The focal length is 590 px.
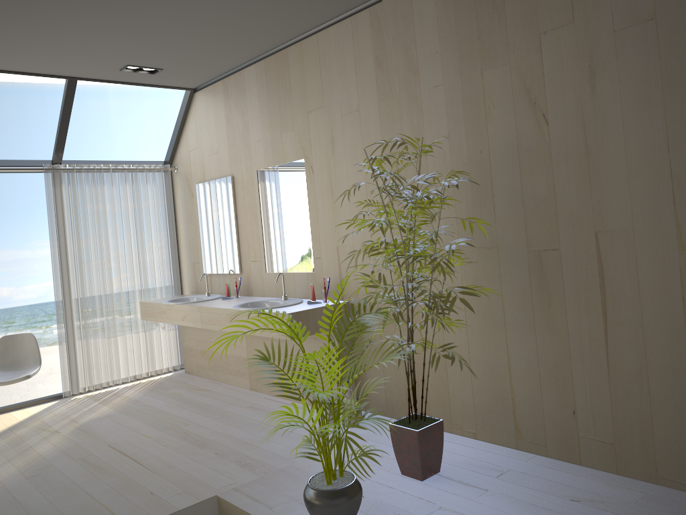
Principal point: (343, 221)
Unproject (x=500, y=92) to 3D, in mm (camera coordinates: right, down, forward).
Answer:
(849, -697, 3191)

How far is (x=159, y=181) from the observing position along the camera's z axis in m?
5.99

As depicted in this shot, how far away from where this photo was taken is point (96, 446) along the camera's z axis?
394 cm

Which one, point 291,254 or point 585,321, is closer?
point 585,321

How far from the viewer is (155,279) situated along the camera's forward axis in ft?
19.2

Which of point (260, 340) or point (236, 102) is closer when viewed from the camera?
point (260, 340)

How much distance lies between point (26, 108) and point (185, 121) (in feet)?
35.0

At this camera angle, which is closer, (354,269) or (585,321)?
(585,321)

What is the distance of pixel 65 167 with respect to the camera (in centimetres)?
537

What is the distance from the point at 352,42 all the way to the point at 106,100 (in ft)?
42.4

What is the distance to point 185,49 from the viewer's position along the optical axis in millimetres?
4499

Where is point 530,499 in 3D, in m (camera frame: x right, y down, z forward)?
(0.85, 1.25, 2.67)

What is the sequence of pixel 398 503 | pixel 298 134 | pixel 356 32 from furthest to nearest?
pixel 298 134, pixel 356 32, pixel 398 503

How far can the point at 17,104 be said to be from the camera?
14.3 m

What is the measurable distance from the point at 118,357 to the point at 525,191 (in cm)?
417

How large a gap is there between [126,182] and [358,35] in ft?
9.64

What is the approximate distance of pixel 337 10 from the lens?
398 cm

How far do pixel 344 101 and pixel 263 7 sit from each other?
82cm

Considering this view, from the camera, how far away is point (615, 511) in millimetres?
2498

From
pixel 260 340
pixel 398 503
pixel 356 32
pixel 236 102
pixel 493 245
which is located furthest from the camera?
pixel 236 102

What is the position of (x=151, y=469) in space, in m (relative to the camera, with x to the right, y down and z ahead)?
(-1.11, 1.44, 3.44)

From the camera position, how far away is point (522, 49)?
3.08 metres

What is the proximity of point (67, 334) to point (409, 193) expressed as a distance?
3817mm
